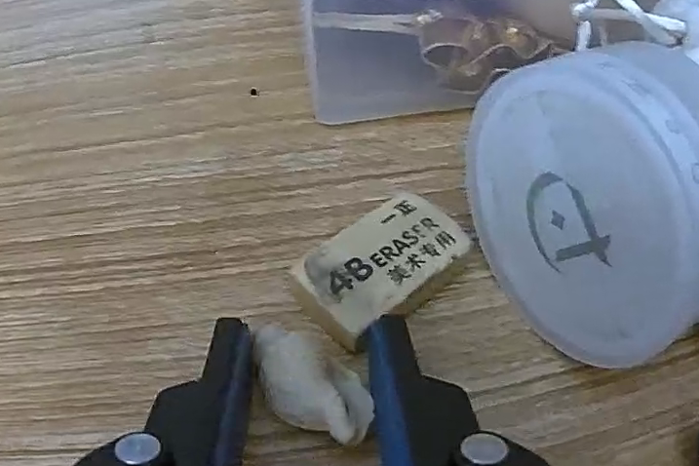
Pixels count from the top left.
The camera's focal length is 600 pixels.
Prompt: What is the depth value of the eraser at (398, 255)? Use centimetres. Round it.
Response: Close to 14 cm.

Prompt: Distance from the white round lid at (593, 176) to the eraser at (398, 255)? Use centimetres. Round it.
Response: It's about 5 cm.

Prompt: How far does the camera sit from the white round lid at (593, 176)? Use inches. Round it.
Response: Its depth is about 4 in.

